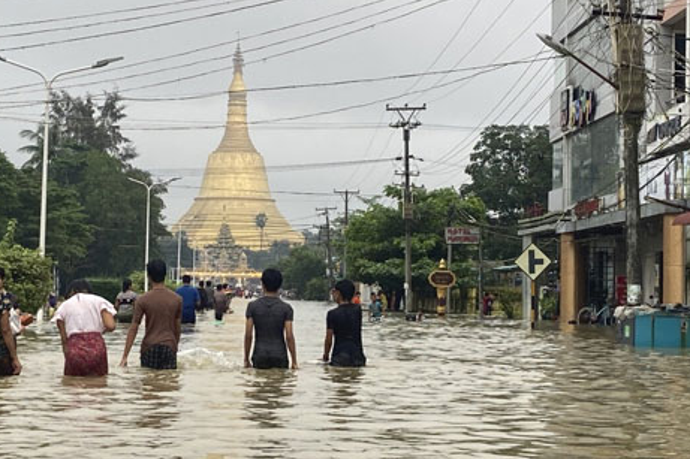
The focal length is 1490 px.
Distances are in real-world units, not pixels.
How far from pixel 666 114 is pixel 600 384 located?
28.3 metres

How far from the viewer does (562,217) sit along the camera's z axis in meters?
58.7

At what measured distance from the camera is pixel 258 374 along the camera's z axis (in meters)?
19.8

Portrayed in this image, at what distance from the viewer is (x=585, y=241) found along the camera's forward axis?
61.1 m

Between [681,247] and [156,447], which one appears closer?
[156,447]

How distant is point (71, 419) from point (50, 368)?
789 cm

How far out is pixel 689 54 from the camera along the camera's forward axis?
4571cm

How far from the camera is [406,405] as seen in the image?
635 inches

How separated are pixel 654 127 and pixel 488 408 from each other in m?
34.0

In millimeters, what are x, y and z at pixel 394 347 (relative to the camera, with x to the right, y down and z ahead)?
(1105, 2647, 33306)

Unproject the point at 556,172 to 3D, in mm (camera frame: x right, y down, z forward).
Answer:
(9327, -2513, 66096)

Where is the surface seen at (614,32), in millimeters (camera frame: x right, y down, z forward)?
(6372, -4675, 35449)

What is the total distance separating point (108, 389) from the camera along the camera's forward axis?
1703 cm

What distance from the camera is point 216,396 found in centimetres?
1631

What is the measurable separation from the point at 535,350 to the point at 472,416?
58.1 ft

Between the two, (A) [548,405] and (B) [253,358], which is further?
(B) [253,358]

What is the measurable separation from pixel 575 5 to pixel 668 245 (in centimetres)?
2001

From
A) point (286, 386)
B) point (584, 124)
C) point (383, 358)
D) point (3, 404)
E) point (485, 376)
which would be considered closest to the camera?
point (3, 404)

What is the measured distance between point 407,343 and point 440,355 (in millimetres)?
6708

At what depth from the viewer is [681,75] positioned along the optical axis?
4784 cm

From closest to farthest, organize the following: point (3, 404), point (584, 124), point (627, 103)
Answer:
point (3, 404) → point (627, 103) → point (584, 124)

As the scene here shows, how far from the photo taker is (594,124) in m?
57.6
